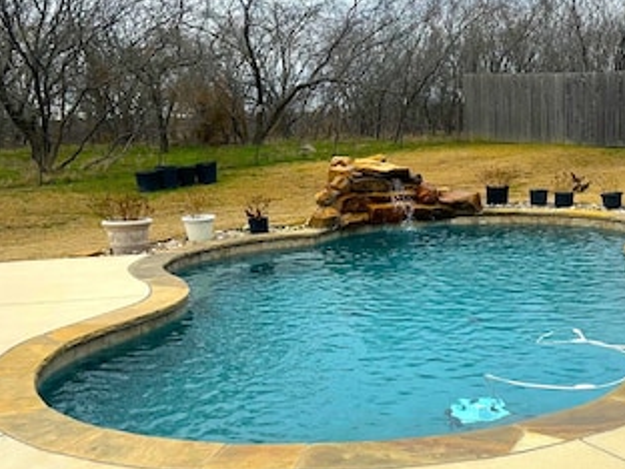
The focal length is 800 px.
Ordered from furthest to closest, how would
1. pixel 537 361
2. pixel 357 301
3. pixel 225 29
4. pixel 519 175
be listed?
pixel 225 29 > pixel 519 175 > pixel 357 301 > pixel 537 361

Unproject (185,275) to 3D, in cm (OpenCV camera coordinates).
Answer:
(-129, 42, 835)

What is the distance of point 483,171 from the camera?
16.4 metres

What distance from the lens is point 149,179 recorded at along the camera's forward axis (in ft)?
50.2

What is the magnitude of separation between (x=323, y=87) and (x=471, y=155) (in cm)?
616

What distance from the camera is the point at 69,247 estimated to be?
9.89 metres

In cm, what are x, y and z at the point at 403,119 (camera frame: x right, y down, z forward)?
(274, -343, 2378)

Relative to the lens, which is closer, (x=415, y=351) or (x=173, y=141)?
(x=415, y=351)

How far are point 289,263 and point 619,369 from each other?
4.62 m

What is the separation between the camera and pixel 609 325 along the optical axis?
5689 mm

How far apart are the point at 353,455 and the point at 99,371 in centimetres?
264

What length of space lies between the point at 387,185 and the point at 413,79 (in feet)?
44.5

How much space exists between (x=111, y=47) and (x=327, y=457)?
50.4ft

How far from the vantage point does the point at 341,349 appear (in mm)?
5587

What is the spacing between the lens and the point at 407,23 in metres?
23.6

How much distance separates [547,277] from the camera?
734 cm

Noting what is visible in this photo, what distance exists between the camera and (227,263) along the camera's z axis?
891 centimetres

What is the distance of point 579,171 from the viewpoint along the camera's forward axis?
16.1 meters

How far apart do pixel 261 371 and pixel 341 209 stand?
5.49 m

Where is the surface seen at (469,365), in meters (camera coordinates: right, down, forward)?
(1.01, 0.84, 5.04)

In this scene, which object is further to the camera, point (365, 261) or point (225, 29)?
point (225, 29)

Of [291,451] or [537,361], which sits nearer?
[291,451]

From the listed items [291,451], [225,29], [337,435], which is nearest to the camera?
[291,451]
